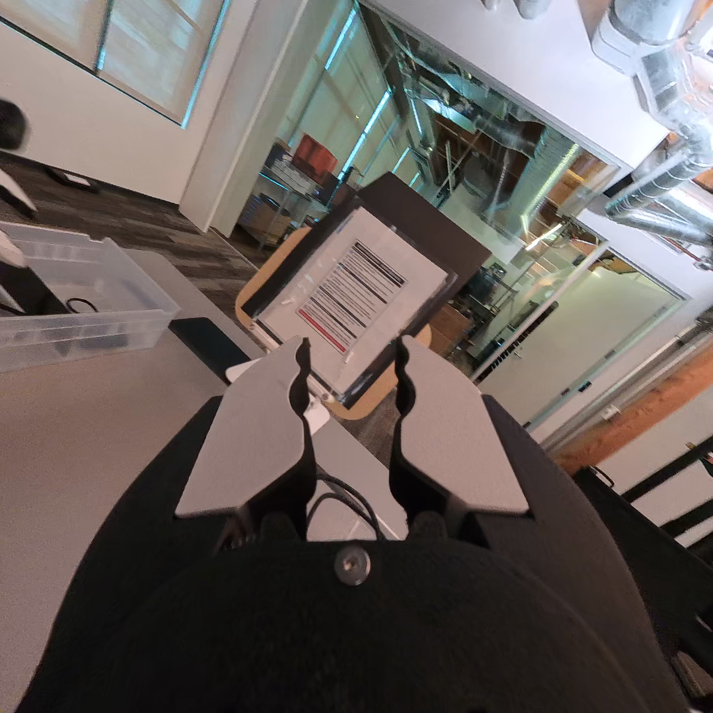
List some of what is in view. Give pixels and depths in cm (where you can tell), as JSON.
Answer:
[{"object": "framed printed sheet", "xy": [347, 293], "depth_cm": 55.3}, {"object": "thin black cable", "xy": [345, 499]}]

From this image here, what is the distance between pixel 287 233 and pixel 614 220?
3613mm

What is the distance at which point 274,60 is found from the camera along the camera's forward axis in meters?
2.608

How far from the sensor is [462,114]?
3.678m

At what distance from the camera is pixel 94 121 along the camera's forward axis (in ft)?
7.427

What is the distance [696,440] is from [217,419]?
18.597 feet

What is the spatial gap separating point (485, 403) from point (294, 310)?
51.0 centimetres

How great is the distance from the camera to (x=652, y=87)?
1841mm

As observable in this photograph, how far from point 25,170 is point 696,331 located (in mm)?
6476

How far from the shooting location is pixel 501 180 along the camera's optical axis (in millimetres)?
4819

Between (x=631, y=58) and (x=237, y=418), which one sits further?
(x=631, y=58)

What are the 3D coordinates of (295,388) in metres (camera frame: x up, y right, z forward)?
(-0.011, -0.020, 0.098)

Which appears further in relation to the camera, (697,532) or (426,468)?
(697,532)

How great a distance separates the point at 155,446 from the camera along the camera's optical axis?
428 millimetres

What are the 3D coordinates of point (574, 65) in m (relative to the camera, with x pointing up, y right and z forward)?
(2.002, 1.501, 2.059)

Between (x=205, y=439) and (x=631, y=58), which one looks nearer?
(x=205, y=439)

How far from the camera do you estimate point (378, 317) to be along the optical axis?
1.779 feet

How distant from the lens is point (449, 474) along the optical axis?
0.069 metres
